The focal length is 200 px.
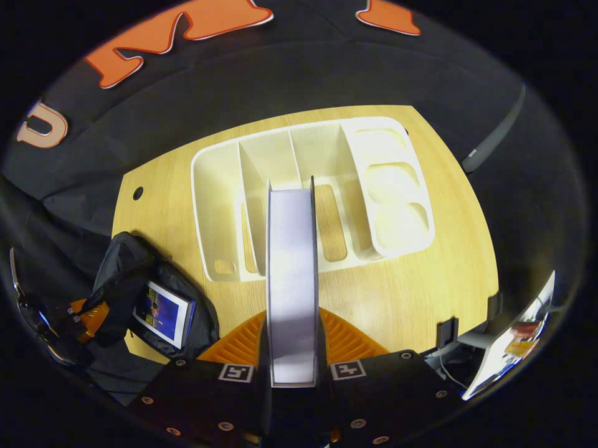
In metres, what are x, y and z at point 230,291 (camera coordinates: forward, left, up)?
(0.388, 0.144, -0.164)

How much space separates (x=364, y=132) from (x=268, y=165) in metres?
0.18

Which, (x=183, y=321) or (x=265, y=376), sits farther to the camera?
(x=183, y=321)

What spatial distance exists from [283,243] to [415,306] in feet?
1.19

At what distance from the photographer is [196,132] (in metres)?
0.49

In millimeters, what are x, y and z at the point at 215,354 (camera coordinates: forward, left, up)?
(73, 40, -75)

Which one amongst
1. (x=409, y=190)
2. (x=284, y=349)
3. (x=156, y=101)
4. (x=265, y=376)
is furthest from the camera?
(x=156, y=101)

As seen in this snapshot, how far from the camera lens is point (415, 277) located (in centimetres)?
34.1

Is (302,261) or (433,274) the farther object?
(433,274)

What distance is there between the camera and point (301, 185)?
0.42 metres

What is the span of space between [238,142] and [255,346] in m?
0.29

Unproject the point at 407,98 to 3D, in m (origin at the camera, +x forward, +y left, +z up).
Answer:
(0.404, -0.322, 0.415)

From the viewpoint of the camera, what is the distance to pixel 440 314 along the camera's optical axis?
30.7cm

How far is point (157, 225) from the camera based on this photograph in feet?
1.54

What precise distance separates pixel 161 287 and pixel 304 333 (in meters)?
0.43

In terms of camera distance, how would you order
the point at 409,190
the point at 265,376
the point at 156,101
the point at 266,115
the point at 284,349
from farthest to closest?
the point at 266,115, the point at 156,101, the point at 409,190, the point at 284,349, the point at 265,376

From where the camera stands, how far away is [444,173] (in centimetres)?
39.4

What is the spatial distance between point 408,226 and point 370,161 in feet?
0.36

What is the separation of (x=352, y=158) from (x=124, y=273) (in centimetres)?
55.4

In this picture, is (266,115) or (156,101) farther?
(266,115)

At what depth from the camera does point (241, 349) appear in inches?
3.26

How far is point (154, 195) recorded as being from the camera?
0.51 metres

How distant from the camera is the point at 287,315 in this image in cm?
11.1
